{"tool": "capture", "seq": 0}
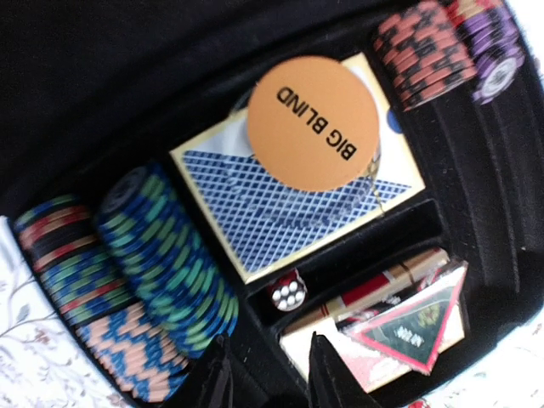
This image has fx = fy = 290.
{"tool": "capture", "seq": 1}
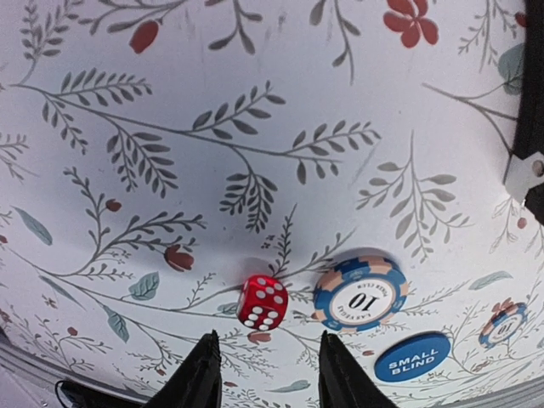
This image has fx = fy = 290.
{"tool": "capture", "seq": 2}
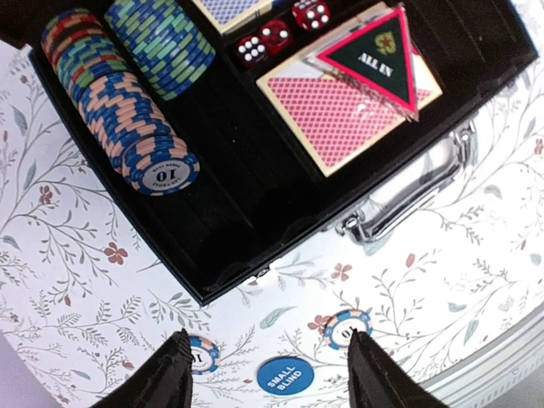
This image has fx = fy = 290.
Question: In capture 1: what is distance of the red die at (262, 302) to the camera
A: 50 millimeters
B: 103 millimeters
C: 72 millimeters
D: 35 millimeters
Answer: B

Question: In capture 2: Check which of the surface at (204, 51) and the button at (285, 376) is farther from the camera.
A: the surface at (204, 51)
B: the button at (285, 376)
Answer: B

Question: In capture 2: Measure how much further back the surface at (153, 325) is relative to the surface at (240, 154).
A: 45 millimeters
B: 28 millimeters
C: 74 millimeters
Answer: A

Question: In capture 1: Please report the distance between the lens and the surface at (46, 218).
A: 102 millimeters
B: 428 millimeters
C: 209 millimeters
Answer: A

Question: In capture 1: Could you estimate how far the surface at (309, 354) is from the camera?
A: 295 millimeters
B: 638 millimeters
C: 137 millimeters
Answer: C

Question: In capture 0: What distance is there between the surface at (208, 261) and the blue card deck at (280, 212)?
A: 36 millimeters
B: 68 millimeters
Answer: A

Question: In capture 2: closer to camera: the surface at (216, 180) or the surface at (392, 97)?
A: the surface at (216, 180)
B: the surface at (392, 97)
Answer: B

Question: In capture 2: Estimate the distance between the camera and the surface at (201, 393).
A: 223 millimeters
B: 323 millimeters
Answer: A

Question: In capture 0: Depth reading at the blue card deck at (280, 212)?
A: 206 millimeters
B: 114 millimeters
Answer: B

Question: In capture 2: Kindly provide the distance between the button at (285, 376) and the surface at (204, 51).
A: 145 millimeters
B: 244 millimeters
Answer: B

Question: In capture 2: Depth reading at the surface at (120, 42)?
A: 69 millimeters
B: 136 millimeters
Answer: B

